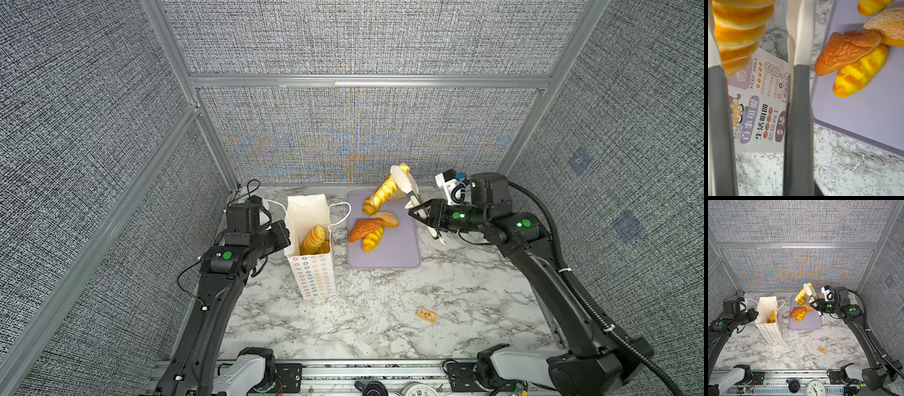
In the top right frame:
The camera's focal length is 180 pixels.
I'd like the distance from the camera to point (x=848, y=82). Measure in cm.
39.3 cm
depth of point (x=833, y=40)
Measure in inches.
15.5 in
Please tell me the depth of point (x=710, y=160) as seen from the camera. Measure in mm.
63 mm
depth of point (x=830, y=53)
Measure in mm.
386 mm
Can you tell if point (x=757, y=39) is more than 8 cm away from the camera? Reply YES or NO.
YES
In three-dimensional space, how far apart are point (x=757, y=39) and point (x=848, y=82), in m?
0.298 m
